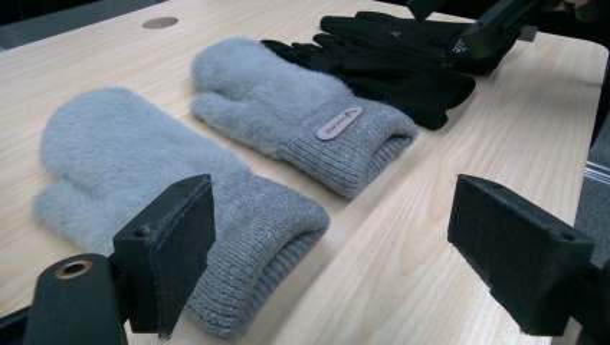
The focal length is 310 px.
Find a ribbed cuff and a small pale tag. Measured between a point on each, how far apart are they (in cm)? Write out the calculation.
Ribbed cuff: at (344, 160), depth ≈ 18.6 cm
Small pale tag: at (331, 130), depth ≈ 19.7 cm
Gap across the image ≈ 2.1 cm
Depth gap = 19.7 - 18.6 = 1.1 cm
Distance = √(gap across the image² + depth gap²) = √(2.1² + 1.1²) = 2.4 cm
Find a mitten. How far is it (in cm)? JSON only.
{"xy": [281, 107], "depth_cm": 22.6}
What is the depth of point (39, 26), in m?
1.221
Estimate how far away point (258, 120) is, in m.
0.225
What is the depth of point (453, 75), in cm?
27.9
